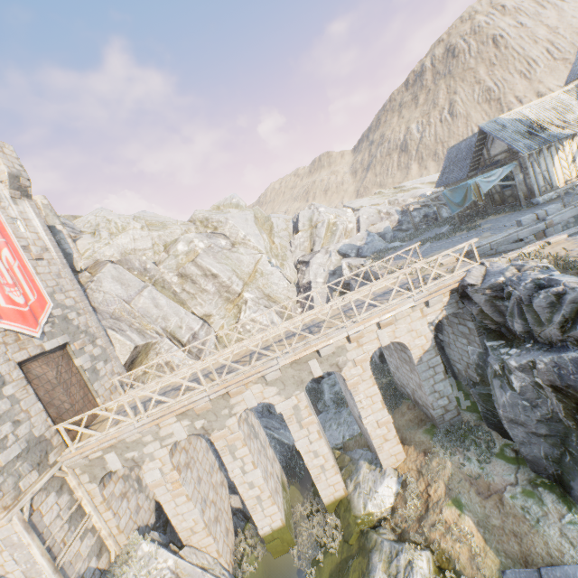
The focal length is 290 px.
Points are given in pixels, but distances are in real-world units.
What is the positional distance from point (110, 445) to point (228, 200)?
29.5 m

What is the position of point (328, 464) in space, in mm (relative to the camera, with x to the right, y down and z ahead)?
(1692, 7564, 12445)

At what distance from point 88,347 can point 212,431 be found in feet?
28.9

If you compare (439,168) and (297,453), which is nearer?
(297,453)

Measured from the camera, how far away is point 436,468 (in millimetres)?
11344

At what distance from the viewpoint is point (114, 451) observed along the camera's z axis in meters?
11.4

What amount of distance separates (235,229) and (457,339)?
78.9ft

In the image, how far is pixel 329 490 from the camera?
12586mm

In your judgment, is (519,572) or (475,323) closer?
(519,572)

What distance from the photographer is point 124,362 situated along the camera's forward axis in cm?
1819

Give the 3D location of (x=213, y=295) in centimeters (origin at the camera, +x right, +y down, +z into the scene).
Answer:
(-701, 63, 2688)

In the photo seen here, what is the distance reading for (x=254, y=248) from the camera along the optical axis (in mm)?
30641

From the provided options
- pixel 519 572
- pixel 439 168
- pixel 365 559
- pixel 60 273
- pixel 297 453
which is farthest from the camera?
pixel 439 168

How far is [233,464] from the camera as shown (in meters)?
12.0

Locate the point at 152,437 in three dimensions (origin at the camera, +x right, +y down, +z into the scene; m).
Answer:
(-5.46, 5.92, 11.52)

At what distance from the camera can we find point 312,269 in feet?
96.2

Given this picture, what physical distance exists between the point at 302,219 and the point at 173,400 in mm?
27166

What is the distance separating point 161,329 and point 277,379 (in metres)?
13.8

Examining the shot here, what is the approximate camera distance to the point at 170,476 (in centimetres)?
1174

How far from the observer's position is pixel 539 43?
6731 cm

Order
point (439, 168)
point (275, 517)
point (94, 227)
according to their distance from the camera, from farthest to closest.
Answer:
point (439, 168)
point (94, 227)
point (275, 517)

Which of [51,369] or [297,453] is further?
[297,453]

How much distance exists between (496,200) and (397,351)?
16.9 metres
